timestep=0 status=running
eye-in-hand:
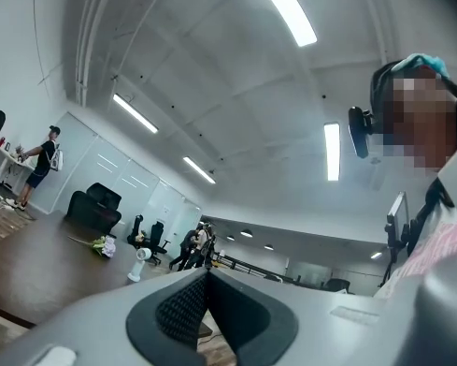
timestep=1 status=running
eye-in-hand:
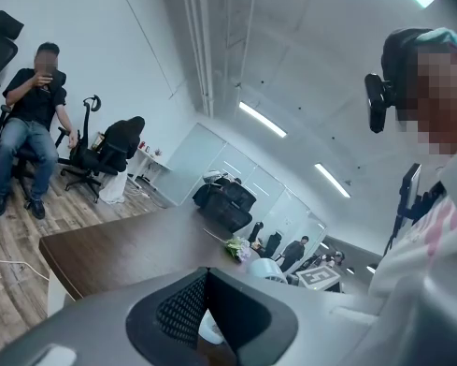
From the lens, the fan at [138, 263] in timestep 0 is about 55 cm away.
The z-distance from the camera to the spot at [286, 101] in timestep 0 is 254 cm.
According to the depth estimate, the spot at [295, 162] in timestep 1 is 435 cm from the camera.
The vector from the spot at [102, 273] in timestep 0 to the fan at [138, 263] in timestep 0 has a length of 19 cm.
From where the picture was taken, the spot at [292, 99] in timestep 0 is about 244 cm away.
